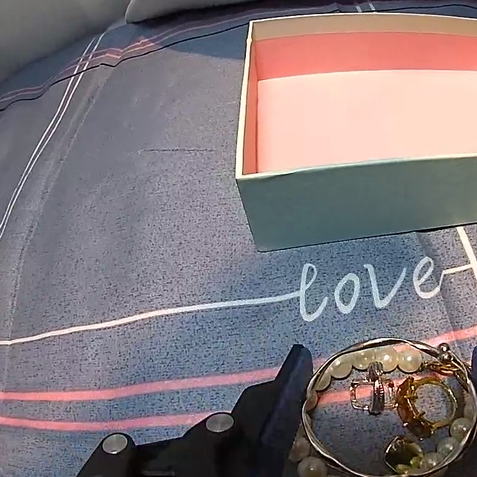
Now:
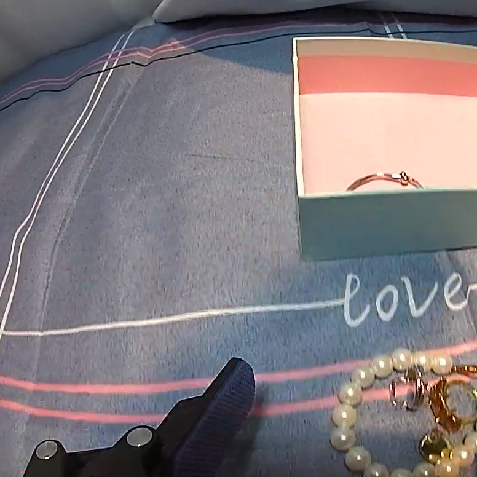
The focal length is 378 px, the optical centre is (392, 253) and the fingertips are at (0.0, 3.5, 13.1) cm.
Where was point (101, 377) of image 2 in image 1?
[61, 384]
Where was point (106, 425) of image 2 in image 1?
[67, 433]
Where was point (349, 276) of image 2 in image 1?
[305, 266]
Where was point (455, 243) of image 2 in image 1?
[427, 223]
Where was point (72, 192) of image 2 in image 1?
[39, 197]
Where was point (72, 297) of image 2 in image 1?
[36, 303]
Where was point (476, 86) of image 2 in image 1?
[450, 58]
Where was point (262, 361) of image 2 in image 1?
[212, 363]
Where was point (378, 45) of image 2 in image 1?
[340, 20]
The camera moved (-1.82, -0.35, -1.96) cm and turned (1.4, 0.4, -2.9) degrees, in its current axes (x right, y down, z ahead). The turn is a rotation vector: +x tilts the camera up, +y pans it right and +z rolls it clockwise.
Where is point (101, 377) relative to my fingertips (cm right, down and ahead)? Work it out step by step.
Same point in image 1: (61, 384)
Lens distortion: too large to triangulate
Depth by eye ~ 13.0 cm
Right of the camera ~ -13.6 cm
Down from the camera ~ 5.8 cm
Offset = (right, down, depth) - fingertips = (-13.6, 5.8, 13.0) - (0.0, 3.5, 13.1) = (-13.6, 2.3, -0.1) cm
Between the fingers? no
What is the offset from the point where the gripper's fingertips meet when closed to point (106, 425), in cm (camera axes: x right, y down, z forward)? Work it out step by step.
Same point in image 1: (67, 433)
Lens distortion: too large to triangulate
Depth by eye ~ 11.7 cm
Right of the camera ~ -12.6 cm
Down from the camera ~ 7.6 cm
Offset = (right, down, depth) - fingertips = (-12.6, 7.6, 11.7) - (0.0, 3.5, 13.1) = (-12.6, 4.1, -1.4) cm
Between the fingers? no
